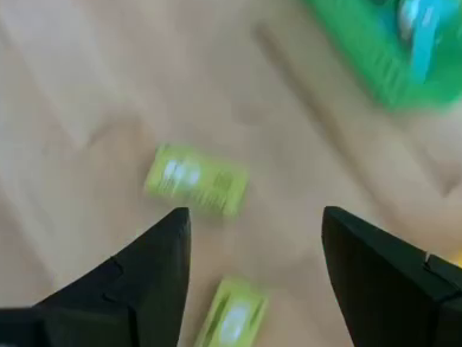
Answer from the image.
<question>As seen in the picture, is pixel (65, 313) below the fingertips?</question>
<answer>yes</answer>
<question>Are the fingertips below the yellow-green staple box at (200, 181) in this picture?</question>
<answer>yes</answer>
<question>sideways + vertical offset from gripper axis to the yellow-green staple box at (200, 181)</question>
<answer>left by 2.7 cm / down by 3.0 cm</answer>
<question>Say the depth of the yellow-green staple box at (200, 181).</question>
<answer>~21.6 cm</answer>
